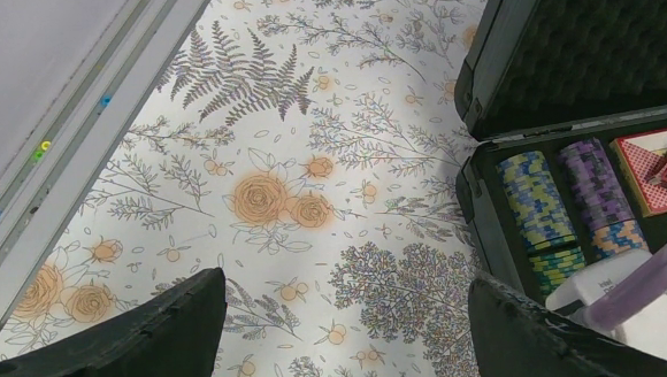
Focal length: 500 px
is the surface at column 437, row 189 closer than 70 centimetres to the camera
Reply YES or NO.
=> YES.
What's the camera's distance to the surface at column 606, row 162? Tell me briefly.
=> Roughly 36.4 centimetres.
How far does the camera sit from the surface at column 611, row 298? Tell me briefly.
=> It's 15.1 centimetres away.
